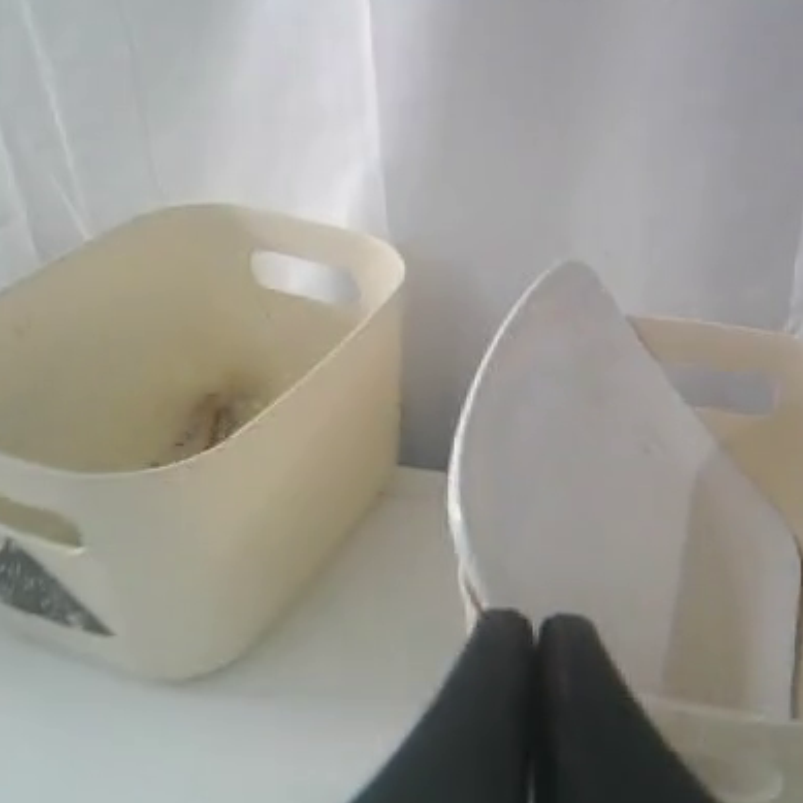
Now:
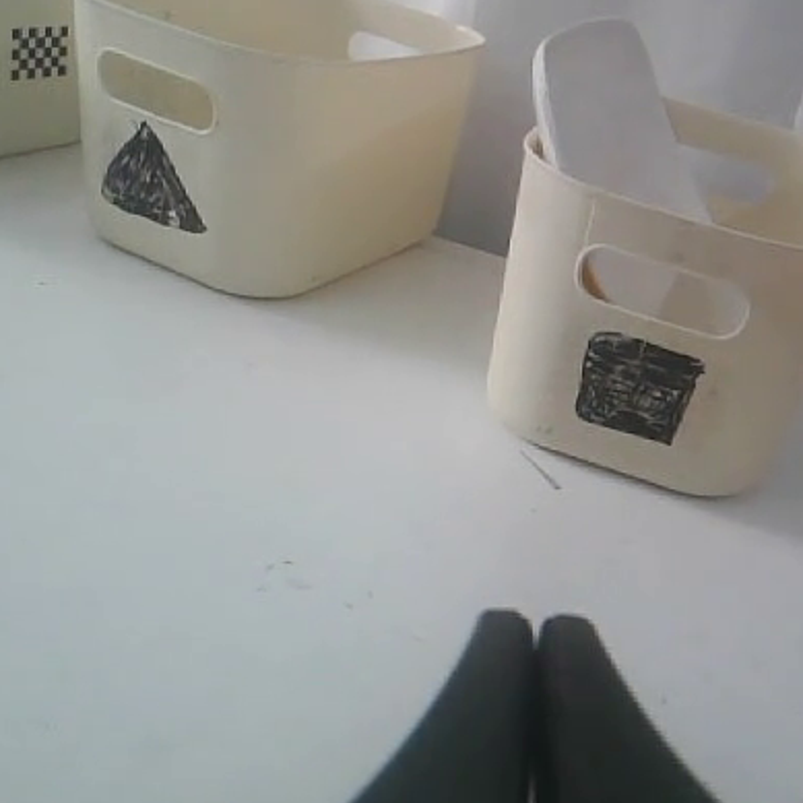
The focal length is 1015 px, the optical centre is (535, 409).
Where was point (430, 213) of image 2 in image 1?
[383, 458]
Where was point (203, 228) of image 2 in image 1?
[109, 632]
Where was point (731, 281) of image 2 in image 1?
[754, 755]
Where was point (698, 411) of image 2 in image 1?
out of view
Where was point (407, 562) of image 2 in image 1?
out of view
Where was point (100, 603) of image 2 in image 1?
out of view
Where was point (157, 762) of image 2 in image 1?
out of view
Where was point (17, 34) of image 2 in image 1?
out of view
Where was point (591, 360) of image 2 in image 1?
out of view
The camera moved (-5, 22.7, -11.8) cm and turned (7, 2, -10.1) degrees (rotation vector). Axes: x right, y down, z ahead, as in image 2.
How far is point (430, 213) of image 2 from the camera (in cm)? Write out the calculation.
Match in image 1: (383, 458)
Lens distortion: small
Corrected for the turn = (383, 458) rotated by (-7, -2, 10.1) degrees = (327, 552)
Parallax in y = 552 - 213 = 339 px
Pixels from centre = 552 - 409 = 143 px
Depth = (focal length * move down - pixels from centre * move ahead) / parallax = (1015 * 22.7 - 143 * (-11.8)) / 339 = (23040.5 - (-1687.4)) / 339 = 24727.9 / 339 = 72.9 cm
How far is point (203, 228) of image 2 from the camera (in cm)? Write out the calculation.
Match in image 1: (109, 632)
Lens distortion: small
Corrected for the turn = (109, 632) rotated by (-7, -2, 10.1) degrees = (7, 684)
Parallax in y = 684 - 228 = 456 px
Pixels from centre = 684 - 409 = 275 px
Depth = (focal length * move down - pixels from centre * move ahead) / parallax = (1015 * 22.7 - 275 * (-11.8)) / 456 = (23040.5 - (-3245)) / 456 = 26285.5 / 456 = 57.6 cm
